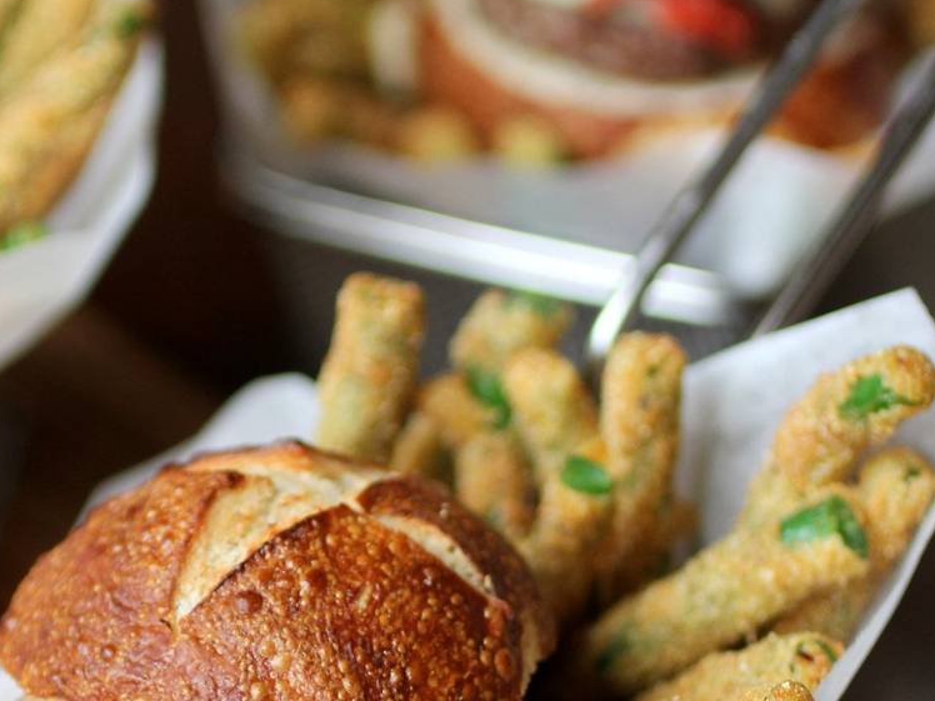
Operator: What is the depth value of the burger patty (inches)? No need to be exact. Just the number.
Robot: 17
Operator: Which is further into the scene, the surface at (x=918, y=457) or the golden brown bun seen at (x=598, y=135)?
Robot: golden brown bun seen at (x=598, y=135)
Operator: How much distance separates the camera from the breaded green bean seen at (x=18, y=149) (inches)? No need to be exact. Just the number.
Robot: 13
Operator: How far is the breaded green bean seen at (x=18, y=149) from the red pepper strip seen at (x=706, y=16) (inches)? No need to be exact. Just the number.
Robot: 6
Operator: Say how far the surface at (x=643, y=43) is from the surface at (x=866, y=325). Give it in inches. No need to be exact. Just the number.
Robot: 6
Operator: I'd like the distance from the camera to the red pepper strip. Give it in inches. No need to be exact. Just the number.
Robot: 17
